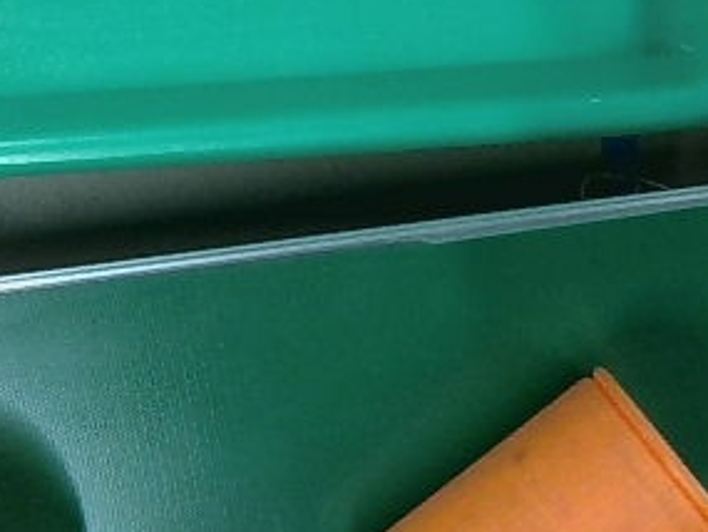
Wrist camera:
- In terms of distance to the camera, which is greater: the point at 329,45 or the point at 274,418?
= point at 329,45
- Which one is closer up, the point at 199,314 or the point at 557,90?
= point at 199,314
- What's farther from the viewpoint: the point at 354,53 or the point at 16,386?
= point at 354,53
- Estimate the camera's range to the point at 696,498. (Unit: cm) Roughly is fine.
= 23
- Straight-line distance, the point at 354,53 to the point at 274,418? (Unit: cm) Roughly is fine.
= 11
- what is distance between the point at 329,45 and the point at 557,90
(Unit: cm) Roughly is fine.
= 6
